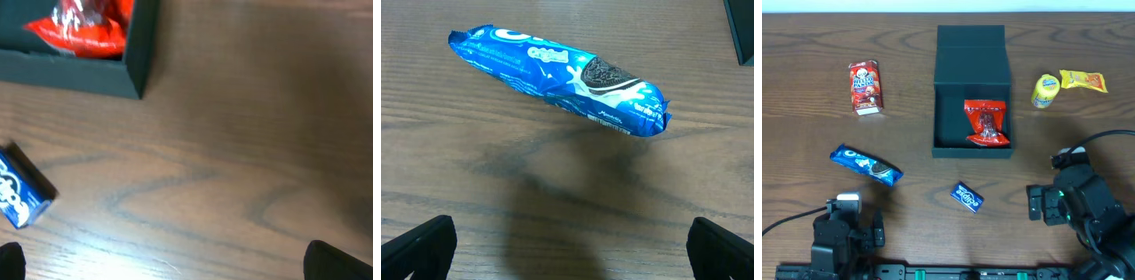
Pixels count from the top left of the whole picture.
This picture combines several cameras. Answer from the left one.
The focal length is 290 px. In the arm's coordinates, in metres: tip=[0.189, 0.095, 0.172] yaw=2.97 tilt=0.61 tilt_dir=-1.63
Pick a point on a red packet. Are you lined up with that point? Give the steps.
Red packet: at (85, 25)
Spot straight below the gripper: (176, 228)
Gap right in the picture ≈ -0.074 m
Gap up in the picture ≈ 0.171 m
Picture right, in the arm's axes = (cos(yaw), sin(yaw)) = (cos(2.97), sin(2.97)) = (-0.985, 0.171)
Picture up, in the arm's axes = (-sin(yaw), cos(yaw)) = (-0.171, -0.985)
Move = gap right × picture right + gap up × picture up = -0.074 × (-0.985, 0.171) + 0.171 × (-0.171, -0.985) = (0.044, -0.181) m
Goal = tip + move = (0.189, 0.095) + (0.044, -0.181) = (0.233, -0.086) m
Length of the move = √(0.044² + (-0.181)²) = 0.186 m
Lined up (within 0.02 m)? 0.186 ≥ 0.02, so no
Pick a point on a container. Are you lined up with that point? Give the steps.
Container: at (21, 61)
Spot straight below the gripper: (176, 228)
Gap right in the picture ≈ -0.126 m
Gap up in the picture ≈ 0.138 m
Picture right, in the arm's axes = (cos(yaw), sin(yaw)) = (cos(2.97), sin(2.97)) = (-0.985, 0.171)
Picture up, in the arm's axes = (-sin(yaw), cos(yaw)) = (-0.171, -0.985)
Move = gap right × picture right + gap up × picture up = -0.126 × (-0.985, 0.171) + 0.138 × (-0.171, -0.985) = (0.101, -0.157) m
Goal = tip + move = (0.189, 0.095) + (0.101, -0.157) = (0.290, -0.062) m
Length of the move = √(0.101² + (-0.157)²) = 0.187 m
Lined up (within 0.02 m)? 0.187 ≥ 0.02, so no
